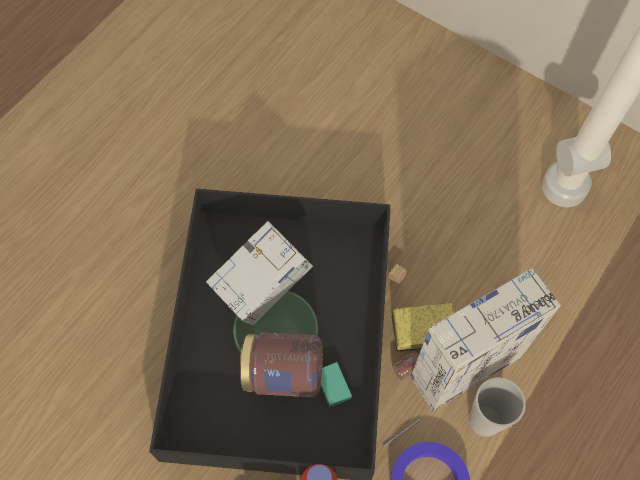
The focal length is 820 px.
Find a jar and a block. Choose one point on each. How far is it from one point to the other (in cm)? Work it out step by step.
Jar: at (281, 364), depth: about 108.5 cm
Block: at (334, 385), depth: about 117.8 cm
Difference in the image plane: about 8.5 cm
Depth difference = 117.8 - 108.5 = 9.3 cm
Straight-line distance = sqrt(difference in the image plane^2 + depth difference^2) = sqrt(8.5^2 + 9.3^2) = 12.6 cm
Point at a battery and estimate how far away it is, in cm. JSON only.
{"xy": [406, 364], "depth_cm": 118.6}
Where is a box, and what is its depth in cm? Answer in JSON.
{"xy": [482, 338], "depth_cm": 99.5}
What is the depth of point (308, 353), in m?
1.086
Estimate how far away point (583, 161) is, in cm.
121.7
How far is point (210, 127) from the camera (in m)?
1.388
